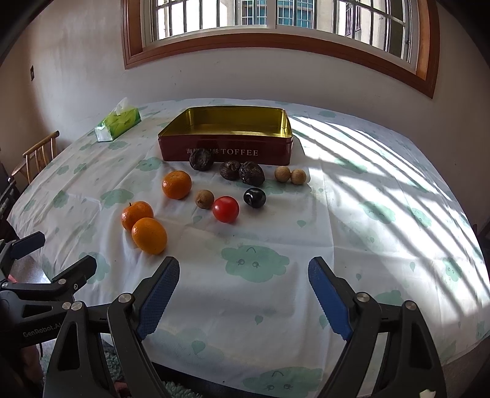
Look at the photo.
- What is the distance between the camera and the green tissue box @ (117, 123)?
- Approximately 410 mm.
- Which is the closer of the two, the dark plum @ (254, 198) or the open red TOFFEE tin @ (226, 150)?
- The dark plum.
- how far away is the red tomato @ (225, 209) from the camera in this shot
- Approximately 206 mm.
- Judging by the image, how wide do you think the dark plum @ (254, 198) is?
- Approximately 28 mm.
